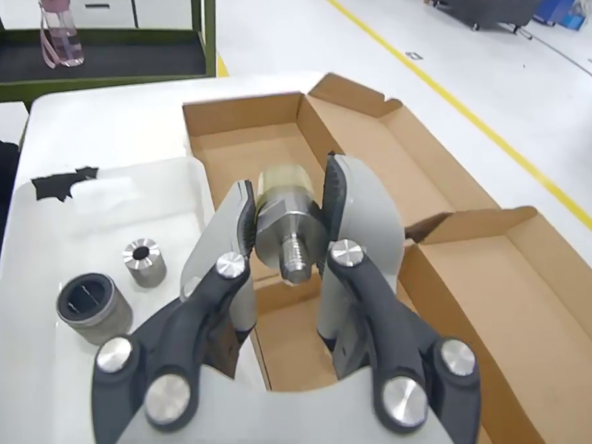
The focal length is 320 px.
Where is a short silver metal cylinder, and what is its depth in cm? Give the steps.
Location: (142, 256)
Edge pixels: (133, 240), (156, 286)
Apparent span = sqrt((156 - 133)**2 + (286 - 240)**2) = 51 px
Actual span ~ 6.1 cm
Distance from the camera = focal length * actual span / apparent span = 320 * 6.1 / 51 = 38.3 cm
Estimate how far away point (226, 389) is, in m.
0.06
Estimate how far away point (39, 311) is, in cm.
33.2
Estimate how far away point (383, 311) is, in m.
0.07
